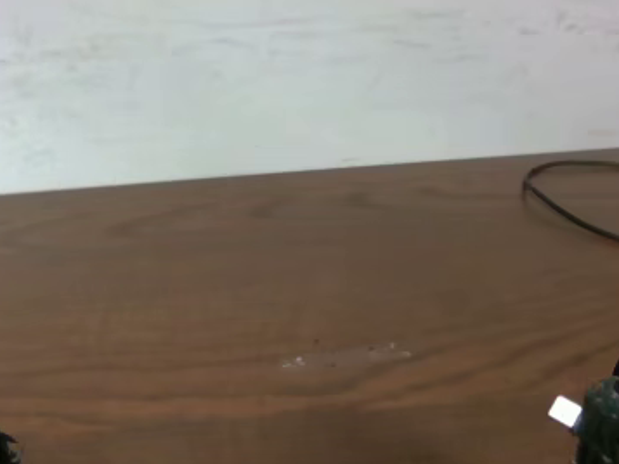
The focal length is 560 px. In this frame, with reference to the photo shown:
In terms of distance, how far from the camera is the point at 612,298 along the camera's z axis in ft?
1.336

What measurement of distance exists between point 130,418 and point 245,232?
0.223 meters

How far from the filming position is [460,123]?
608 mm

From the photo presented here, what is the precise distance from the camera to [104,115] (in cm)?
56.8

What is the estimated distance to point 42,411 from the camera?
0.322m

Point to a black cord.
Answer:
(600, 231)

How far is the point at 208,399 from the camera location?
33.0 cm

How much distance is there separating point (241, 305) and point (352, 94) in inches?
10.85

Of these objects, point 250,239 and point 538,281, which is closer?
point 538,281

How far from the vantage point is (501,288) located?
16.66 inches

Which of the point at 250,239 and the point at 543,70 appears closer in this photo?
the point at 250,239

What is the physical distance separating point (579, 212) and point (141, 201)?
41.9cm

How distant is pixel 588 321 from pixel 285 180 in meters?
0.324

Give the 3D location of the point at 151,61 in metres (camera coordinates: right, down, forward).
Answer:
(-0.154, -0.166, 0.548)

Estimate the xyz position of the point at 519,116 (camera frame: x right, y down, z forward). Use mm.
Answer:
(220, -121, 612)

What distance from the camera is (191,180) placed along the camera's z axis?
24.00 inches

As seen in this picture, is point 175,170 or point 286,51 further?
point 175,170

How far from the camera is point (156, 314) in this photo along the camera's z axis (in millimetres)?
405
